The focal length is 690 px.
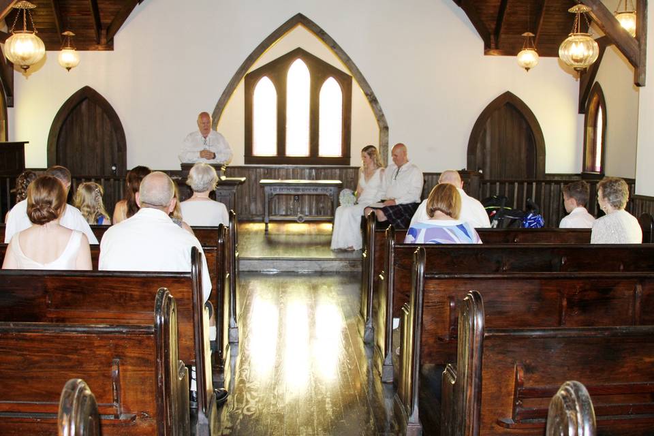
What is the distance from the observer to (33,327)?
2.12 metres

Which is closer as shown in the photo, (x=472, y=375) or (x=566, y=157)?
(x=472, y=375)

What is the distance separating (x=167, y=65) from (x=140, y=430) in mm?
8378

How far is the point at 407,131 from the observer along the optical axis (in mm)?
10148

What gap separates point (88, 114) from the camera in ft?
35.6

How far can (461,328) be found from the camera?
7.37 feet

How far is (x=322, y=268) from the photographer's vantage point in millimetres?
7953

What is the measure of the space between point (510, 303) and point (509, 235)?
2.13 metres

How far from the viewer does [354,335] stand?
530 centimetres

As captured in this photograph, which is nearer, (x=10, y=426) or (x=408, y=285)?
(x=10, y=426)

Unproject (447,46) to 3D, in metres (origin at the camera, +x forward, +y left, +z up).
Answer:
(10.07, -1.75, 2.48)

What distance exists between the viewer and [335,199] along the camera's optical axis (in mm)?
11203

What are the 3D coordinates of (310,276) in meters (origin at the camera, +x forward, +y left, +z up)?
(7.65, 0.18, -0.65)

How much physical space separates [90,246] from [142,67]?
6.38 meters

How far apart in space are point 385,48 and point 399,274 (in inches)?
249

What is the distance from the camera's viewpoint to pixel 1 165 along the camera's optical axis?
8.16 meters

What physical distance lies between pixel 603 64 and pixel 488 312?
8.04 metres

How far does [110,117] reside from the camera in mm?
10117

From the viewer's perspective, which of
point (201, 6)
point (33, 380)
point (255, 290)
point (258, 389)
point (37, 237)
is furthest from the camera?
point (201, 6)

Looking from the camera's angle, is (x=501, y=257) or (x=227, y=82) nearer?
(x=501, y=257)

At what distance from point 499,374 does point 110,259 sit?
1947 mm

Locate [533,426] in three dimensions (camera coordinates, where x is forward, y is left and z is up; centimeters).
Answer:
(223, -66, -67)

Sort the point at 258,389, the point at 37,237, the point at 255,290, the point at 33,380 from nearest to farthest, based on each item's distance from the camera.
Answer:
the point at 33,380 < the point at 37,237 < the point at 258,389 < the point at 255,290
